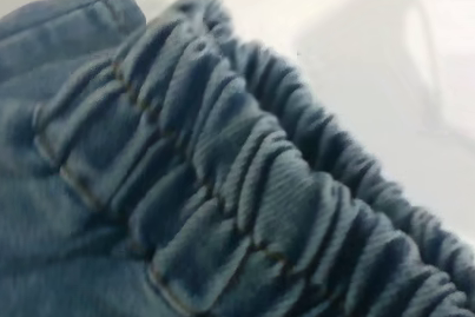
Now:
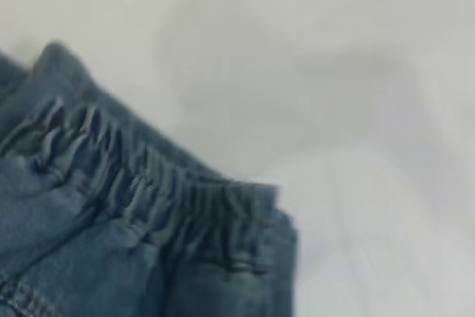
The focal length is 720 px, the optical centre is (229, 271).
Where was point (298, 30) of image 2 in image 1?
[460, 103]
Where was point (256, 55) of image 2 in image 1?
[408, 111]
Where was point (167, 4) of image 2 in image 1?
[334, 22]
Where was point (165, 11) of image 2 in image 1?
[329, 28]
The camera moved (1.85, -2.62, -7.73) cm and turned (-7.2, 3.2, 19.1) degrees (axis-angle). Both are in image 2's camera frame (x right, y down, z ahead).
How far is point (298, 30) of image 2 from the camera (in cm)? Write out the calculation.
Same point in image 1: (460, 103)
Lens distortion: small
With the camera's turn undone = (460, 103) rotated by (7.2, -3.2, -19.1) degrees = (342, -54)
Disparity in y = -54 - 30 = -84 px
Pixels from centre = -54 - 271 = -325 px
Depth = (focal length * move down - pixels from centre * move ahead) / disparity = (720 * (-2.62) - (-325) * (-7.73)) / (-84) = (-1886.4 - 2512.25) / (-84) = -4398.65 / (-84) = 52.4 cm
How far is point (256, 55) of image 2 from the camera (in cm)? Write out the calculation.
Same point in image 1: (408, 111)
Lens distortion: small
With the camera's turn undone = (408, 111) rotated by (7.2, -3.2, -19.1) degrees = (294, -29)
Disparity in y = -29 - 55 = -84 px
Pixels from centre = -29 - 271 = -300 px
Depth = (focal length * move down - pixels from centre * move ahead) / disparity = (720 * (-2.62) - (-300) * (-7.73)) / (-84) = (-1886.4 - 2319) / (-84) = -4205.4 / (-84) = 50.1 cm
